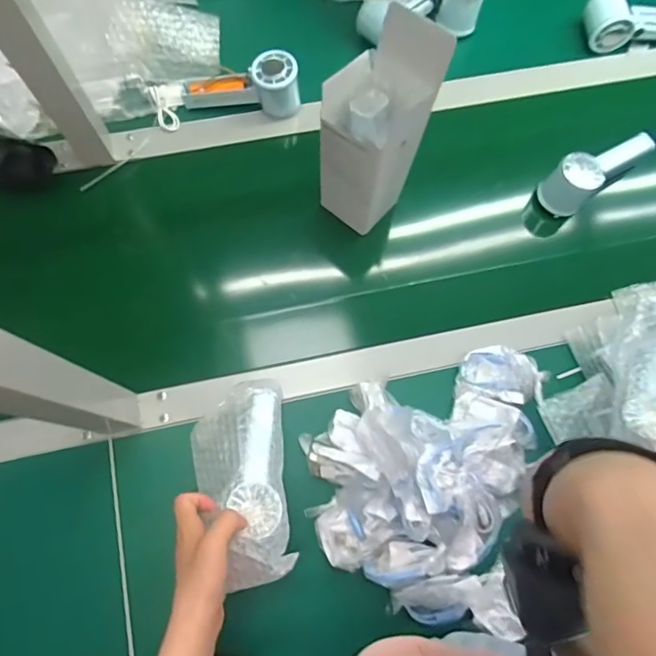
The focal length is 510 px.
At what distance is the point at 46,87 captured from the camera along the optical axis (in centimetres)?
51.6

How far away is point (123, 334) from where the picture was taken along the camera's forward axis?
973 millimetres

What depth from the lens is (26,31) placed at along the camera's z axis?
0.453m

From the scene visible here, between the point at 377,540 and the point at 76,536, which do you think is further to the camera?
the point at 76,536

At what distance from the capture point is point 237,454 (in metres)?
0.481

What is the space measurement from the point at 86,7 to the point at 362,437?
2.092ft

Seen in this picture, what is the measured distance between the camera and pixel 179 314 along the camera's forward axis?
1.026 meters

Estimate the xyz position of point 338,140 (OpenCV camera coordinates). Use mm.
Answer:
(11, -188, 508)

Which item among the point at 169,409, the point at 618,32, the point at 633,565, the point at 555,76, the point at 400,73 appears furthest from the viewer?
the point at 555,76

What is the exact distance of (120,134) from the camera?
0.659 m

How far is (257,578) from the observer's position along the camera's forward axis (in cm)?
42.8

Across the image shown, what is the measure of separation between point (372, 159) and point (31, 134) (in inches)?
18.14

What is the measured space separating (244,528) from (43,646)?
557 millimetres

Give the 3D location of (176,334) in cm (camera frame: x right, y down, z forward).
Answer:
(-30.8, 1.4, 103.4)

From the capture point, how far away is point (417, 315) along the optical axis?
1.501 metres

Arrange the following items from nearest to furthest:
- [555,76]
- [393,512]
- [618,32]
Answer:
[393,512]
[618,32]
[555,76]

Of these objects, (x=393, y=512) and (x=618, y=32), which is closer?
(x=393, y=512)

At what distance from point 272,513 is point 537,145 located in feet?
3.099

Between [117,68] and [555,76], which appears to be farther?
[555,76]

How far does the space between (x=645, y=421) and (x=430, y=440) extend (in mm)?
203

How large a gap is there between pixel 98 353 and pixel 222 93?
1.820ft

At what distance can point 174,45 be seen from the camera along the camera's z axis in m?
0.654

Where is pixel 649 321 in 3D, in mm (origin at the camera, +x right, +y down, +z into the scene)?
(351, -7, 553)
